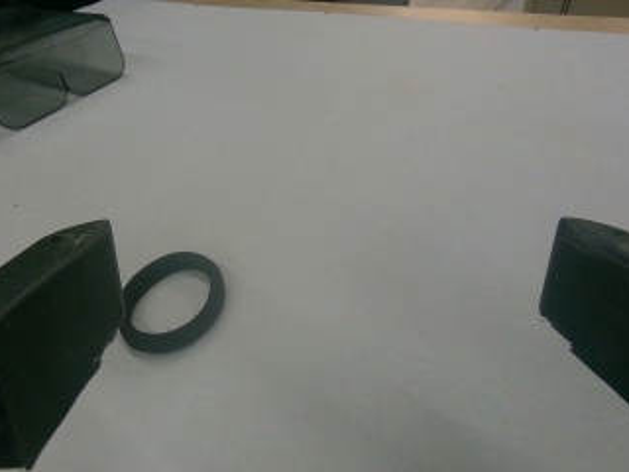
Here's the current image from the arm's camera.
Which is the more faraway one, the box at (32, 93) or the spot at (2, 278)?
the box at (32, 93)
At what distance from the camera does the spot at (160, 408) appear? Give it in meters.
approx. 0.140 m
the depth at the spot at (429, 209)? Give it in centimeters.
approx. 20.0 cm
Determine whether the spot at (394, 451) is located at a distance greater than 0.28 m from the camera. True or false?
false
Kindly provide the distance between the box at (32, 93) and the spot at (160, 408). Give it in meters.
approx. 0.293 m
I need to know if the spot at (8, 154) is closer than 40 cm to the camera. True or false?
true
